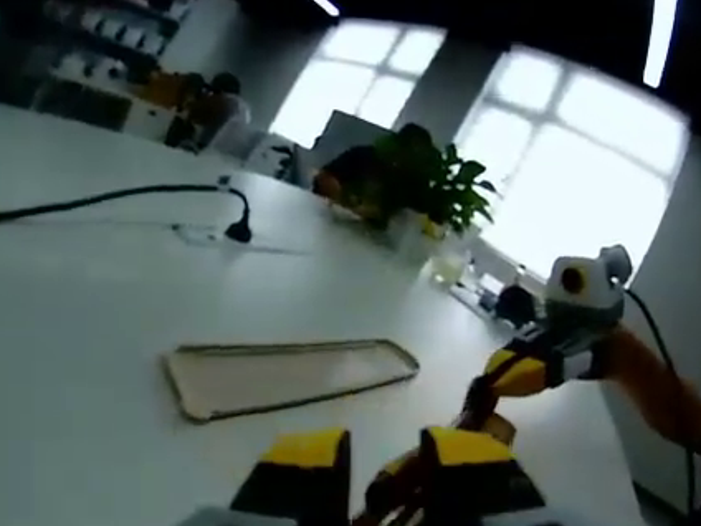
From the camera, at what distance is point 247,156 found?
2.60 m

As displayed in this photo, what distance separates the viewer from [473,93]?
2565 mm

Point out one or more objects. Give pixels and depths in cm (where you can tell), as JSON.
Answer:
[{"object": "handle", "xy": [399, 483]}, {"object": "potted plant", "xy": [420, 191], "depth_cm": 96.2}]

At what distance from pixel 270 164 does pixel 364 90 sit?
126.8 centimetres

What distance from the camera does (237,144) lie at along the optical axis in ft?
8.06

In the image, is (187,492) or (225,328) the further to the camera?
(225,328)

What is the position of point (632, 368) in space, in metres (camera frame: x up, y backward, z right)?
(-0.113, -0.270, 0.304)

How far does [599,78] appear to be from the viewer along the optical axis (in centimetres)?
194.8

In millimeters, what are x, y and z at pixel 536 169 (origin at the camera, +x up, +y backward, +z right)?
(724, -2272, 1382)

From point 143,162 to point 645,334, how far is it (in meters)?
2.77

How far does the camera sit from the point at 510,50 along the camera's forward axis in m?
2.39

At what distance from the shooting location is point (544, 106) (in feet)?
7.34

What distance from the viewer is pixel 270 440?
169 mm

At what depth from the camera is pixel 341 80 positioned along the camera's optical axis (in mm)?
3448

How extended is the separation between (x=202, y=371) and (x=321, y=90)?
397.0cm

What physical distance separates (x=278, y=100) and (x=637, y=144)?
153.00 inches

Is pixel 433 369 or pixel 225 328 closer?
pixel 225 328

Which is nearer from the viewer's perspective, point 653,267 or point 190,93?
point 653,267
